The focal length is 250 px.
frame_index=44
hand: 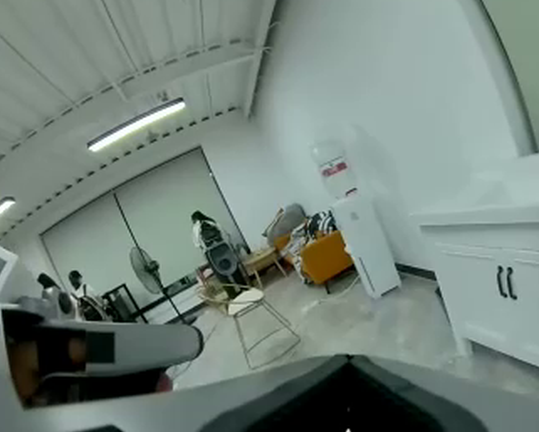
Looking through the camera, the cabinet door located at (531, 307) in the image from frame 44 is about 0.46 m away.
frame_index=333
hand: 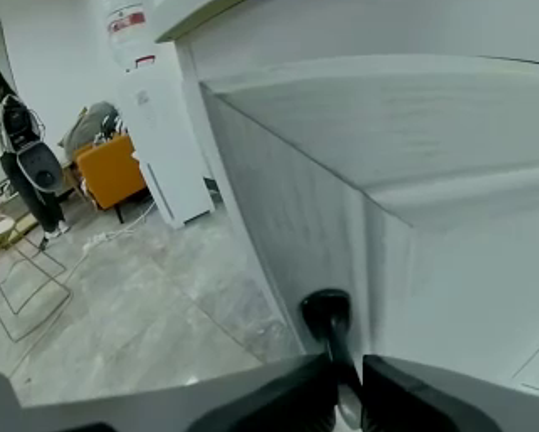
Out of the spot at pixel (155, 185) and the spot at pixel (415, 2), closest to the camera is the spot at pixel (415, 2).
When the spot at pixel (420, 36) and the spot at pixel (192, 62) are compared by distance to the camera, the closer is the spot at pixel (420, 36).
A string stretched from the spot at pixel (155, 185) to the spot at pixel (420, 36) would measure 1.46 m.
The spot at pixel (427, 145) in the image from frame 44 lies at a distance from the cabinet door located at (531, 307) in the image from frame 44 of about 1.02 m.
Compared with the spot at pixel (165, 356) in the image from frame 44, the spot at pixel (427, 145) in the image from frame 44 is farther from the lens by 1.05 m.
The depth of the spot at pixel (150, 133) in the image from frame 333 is 1.32 m.
